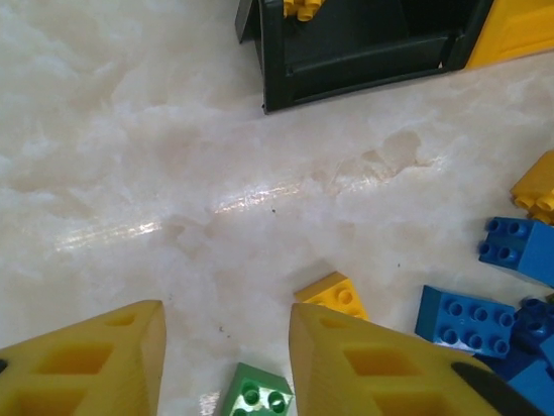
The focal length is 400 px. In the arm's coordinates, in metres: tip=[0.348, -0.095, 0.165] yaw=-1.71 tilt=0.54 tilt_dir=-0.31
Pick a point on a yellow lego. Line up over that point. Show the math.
Yellow lego: pixel (333, 292)
Going straight down, the gripper lands at: (201, 251)
Gap right in the image ≈ 0.077 m
Gap up in the image ≈ -0.022 m
Image right, in the arm's axes = (cos(yaw), sin(yaw)) = (cos(-1.71), sin(-1.71)) = (-0.139, -0.990)
Image up, in the arm's axes = (-sin(yaw), cos(yaw)) = (0.990, -0.139)
Move = gap right × image right + gap up × image up = 0.077 × (-0.139, -0.990) + (-0.022) × (0.990, -0.139) = (-0.032, -0.073) m
New position = tip + move = (0.348, -0.095) + (-0.032, -0.073) = (0.316, -0.168) m
Distance to move = √((-0.032)² + (-0.073)²) = 0.080 m
Lined up before the move (within 0.02 m)? 0.080 ≥ 0.02, so no
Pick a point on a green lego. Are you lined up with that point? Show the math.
Green lego: pixel (258, 393)
Going straight down, the gripper lands at: (201, 251)
Gap right in the image ≈ 0.033 m
Gap up in the image ≈ -0.077 m
Image right, in the arm's axes = (cos(yaw), sin(yaw)) = (cos(-1.71), sin(-1.71)) = (-0.139, -0.990)
Image up, in the arm's axes = (-sin(yaw), cos(yaw)) = (0.990, -0.139)
Move = gap right × image right + gap up × image up = 0.033 × (-0.139, -0.990) + (-0.077) × (0.990, -0.139) = (-0.081, -0.022) m
New position = tip + move = (0.348, -0.095) + (-0.081, -0.022) = (0.267, -0.117) m
Distance to move = √((-0.081)² + (-0.022)²) = 0.084 m
Lined up (within 0.02 m)? 0.084 ≥ 0.02, so no
